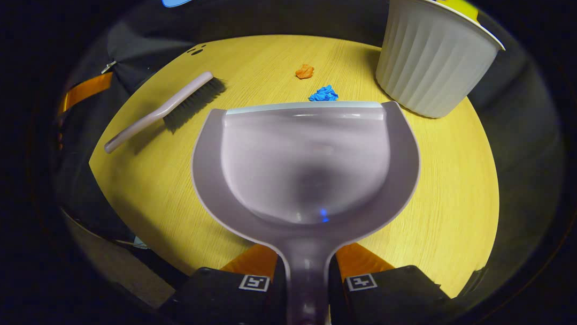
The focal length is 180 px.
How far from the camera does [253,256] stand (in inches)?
4.03

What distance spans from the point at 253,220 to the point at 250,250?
0.121 ft

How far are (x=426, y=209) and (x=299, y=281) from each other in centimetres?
19.9

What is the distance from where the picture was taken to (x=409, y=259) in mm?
142

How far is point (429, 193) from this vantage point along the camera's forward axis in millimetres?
177

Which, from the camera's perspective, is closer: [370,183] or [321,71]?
[370,183]

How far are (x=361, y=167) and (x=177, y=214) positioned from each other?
26.3 cm

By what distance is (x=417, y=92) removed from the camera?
7.62 inches

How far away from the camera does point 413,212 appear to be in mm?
171

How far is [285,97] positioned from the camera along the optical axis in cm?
28.4

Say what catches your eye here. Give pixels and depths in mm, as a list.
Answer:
- blue scrap (324,93): 252 mm
- dustpan (305,160): 169 mm

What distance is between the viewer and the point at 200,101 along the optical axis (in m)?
0.293

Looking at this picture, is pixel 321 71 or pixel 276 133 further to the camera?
pixel 321 71

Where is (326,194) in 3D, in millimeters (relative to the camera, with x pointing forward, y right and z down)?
(158, 36, 35)

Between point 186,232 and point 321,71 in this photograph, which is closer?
point 186,232

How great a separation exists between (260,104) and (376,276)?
0.306 m

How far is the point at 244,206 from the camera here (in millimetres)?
158

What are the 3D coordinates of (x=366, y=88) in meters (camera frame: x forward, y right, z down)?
(0.279, 0.148, -0.165)
